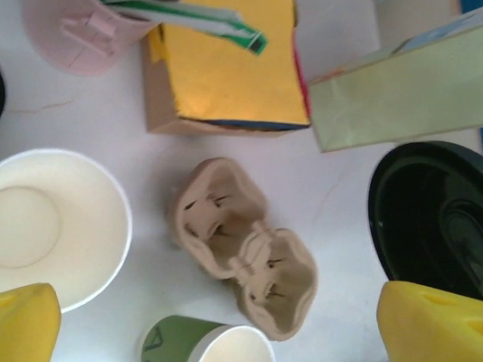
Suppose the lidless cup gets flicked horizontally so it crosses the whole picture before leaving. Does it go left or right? Right.
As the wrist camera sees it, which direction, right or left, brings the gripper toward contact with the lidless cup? Left.
